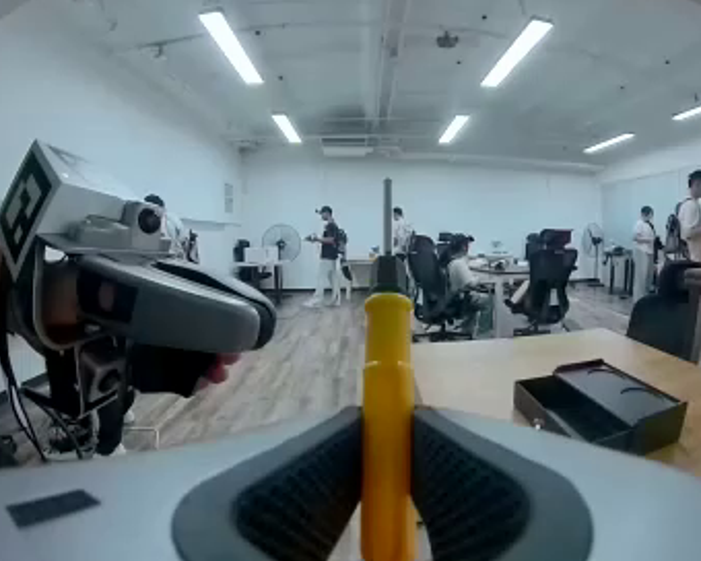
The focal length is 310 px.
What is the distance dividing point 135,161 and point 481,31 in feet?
13.753

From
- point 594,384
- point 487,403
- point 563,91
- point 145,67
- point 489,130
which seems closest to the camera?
point 594,384

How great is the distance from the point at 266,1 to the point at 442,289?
10.710 ft

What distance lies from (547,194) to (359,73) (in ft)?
14.153

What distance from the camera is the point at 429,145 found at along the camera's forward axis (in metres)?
5.428

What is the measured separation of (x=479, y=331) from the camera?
3.286 metres

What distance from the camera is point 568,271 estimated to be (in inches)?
96.18

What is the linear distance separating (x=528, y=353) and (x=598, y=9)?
387.2 cm

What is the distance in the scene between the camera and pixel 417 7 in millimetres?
2468

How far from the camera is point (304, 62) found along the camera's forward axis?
3456 millimetres

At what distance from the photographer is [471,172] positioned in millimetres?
5480

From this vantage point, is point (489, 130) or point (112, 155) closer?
point (112, 155)

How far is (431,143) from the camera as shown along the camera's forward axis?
5412 millimetres

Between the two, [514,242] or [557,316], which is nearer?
[557,316]

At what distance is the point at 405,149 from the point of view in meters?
5.473

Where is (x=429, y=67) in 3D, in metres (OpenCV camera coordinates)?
(1.050, -2.939, 3.618)

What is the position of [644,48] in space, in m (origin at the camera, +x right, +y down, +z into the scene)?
(3.744, -2.957, 2.331)

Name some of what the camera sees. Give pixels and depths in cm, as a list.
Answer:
- yellow handle [386, 427]: 10.4 cm
